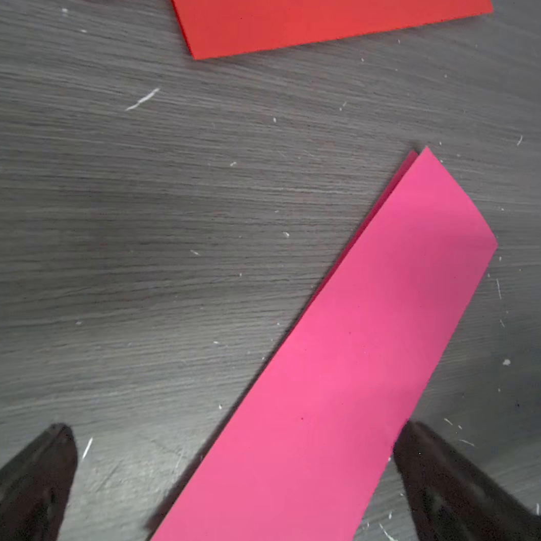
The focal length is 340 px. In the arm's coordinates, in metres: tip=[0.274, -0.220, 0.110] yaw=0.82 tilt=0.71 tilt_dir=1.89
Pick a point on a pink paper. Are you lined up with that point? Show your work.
Pink paper: pixel (274, 499)
Spot straight below the gripper: (162, 377)
Error right in the picture ≈ 0.067 m
Error up in the picture ≈ -0.069 m
Picture right, in the arm's axes = (cos(yaw), sin(yaw)) = (cos(0.82), sin(0.82)) = (0.682, 0.731)
Picture up, in the arm's axes = (-sin(yaw), cos(yaw)) = (-0.731, 0.682)
Move = error right * picture right + error up * picture up = 0.067 * (0.682, 0.731) + (-0.069) * (-0.731, 0.682) = (0.096, 0.002) m
Target = tip + move = (0.274, -0.220) + (0.096, 0.002) = (0.370, -0.218) m
Distance to move = sqrt(0.096^2 + 0.002^2) = 0.096 m
Lined up (within 0.02 m)? 0.096 >= 0.02, so no
